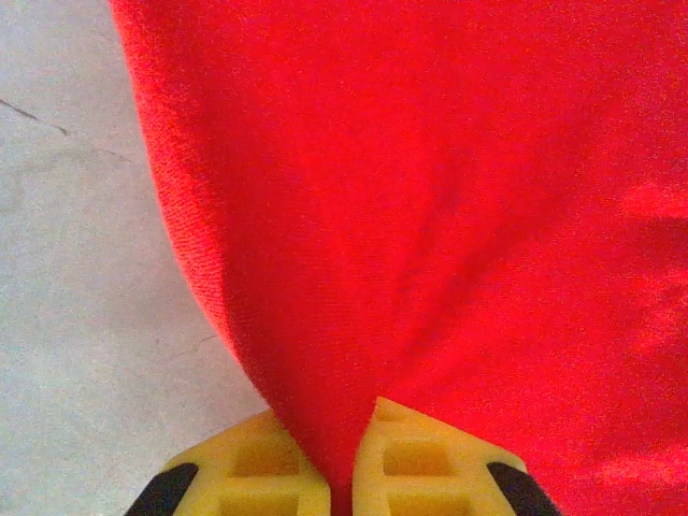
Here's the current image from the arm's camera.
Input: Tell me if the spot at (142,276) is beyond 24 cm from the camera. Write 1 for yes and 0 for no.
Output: 0
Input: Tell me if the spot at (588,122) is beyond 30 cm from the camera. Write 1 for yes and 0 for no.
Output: 0
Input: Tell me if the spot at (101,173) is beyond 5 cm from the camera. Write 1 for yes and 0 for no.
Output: 1
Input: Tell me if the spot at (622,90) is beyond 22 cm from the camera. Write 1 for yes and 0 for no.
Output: 0
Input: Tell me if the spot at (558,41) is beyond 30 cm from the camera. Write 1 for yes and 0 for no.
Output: 0
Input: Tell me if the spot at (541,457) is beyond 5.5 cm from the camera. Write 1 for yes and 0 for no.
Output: 1
